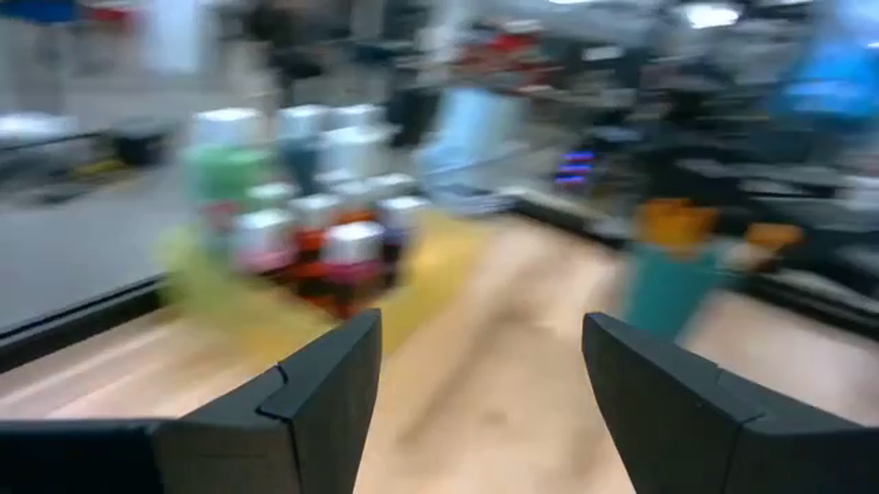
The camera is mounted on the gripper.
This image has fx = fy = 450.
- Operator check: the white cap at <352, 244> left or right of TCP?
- From what I can see, left.
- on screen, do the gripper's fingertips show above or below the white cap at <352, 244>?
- The gripper's fingertips appear below the white cap at <352, 244> in the image.
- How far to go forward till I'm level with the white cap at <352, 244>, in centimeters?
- 22.5 cm ahead.
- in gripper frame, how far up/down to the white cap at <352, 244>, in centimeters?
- The gripper's vertical error to the white cap at <352, 244>, expressed in its own frame, is 5.6 cm down.
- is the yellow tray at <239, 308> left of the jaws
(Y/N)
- Y.
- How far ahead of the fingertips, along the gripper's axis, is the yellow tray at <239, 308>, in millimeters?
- The yellow tray at <239, 308>: 192 mm.
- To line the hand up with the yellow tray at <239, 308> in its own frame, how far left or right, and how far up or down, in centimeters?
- The gripper should go 15.9 cm to the left and 9.3 cm down.
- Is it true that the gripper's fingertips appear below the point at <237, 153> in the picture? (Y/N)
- Y.
